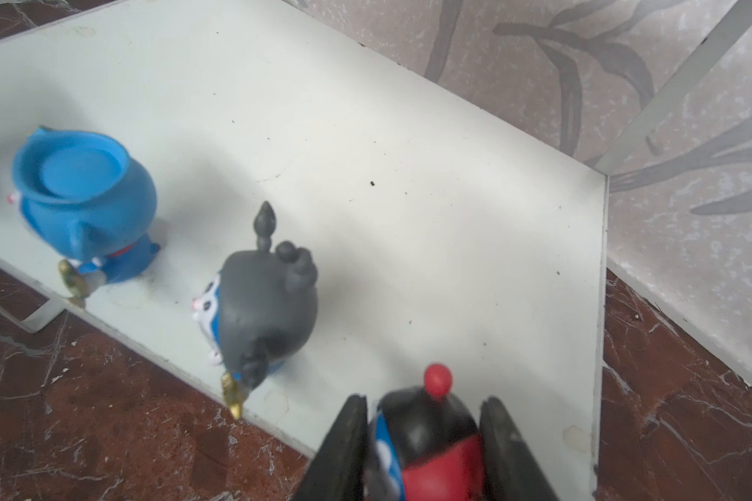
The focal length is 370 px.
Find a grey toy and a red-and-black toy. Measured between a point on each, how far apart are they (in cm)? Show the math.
Grey toy: at (261, 310), depth: about 8.7 cm
Red-and-black toy: at (430, 461), depth: about 7.6 cm
Offset across the image: about 4.8 cm
Depth offset = 8.7 - 7.6 = 1.1 cm
Distance = sqrt(offset across the image^2 + depth offset^2) = sqrt(4.8^2 + 1.1^2) = 4.9 cm
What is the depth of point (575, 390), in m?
0.142
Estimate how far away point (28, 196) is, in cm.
8.5
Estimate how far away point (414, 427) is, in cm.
7.9
